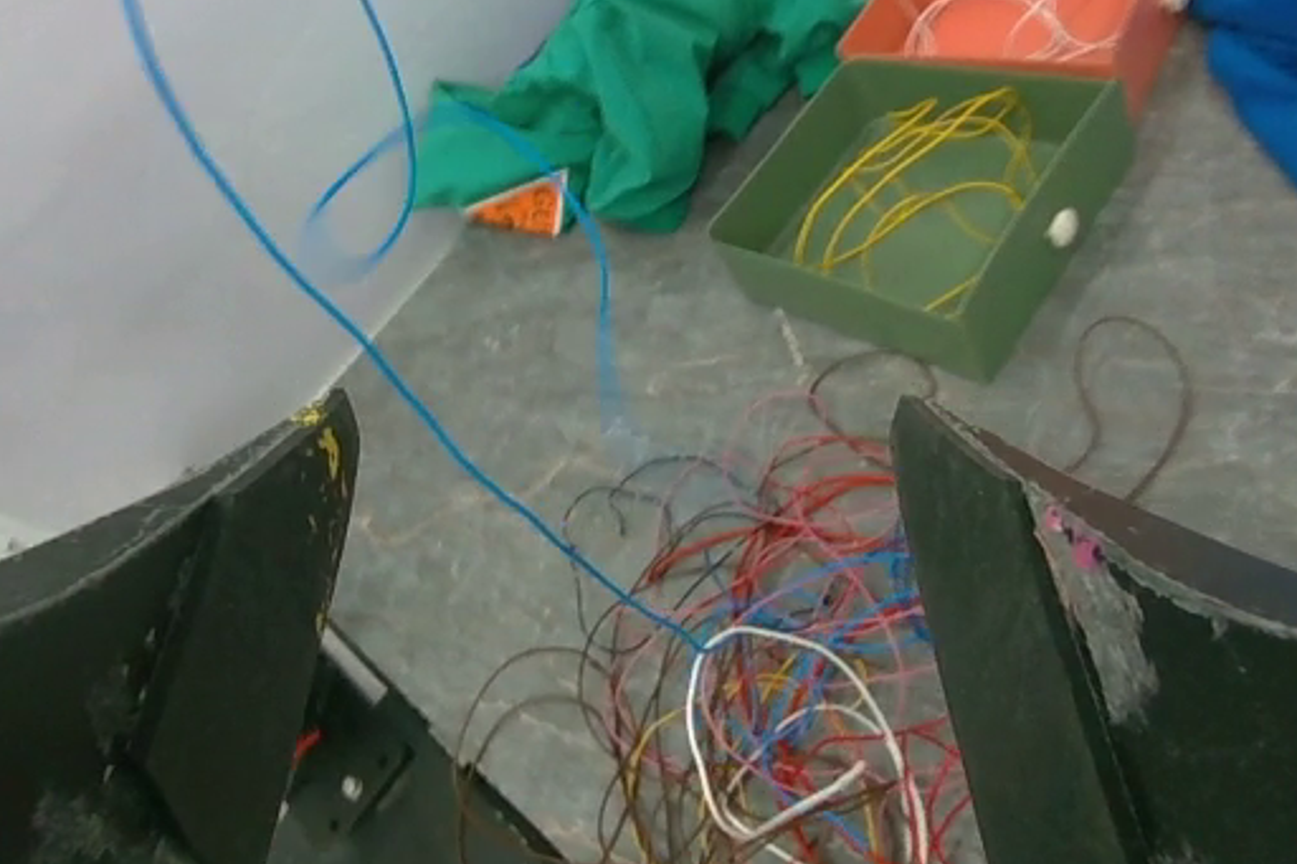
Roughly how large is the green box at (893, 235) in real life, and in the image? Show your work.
True size ≈ 19.5 cm
Edges: (835, 327), (999, 71)
Size in pixels = √((999 − 835)² + (327 − 71)²) = 304 px
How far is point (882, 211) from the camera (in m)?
0.671
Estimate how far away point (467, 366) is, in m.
0.773
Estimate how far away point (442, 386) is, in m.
0.770
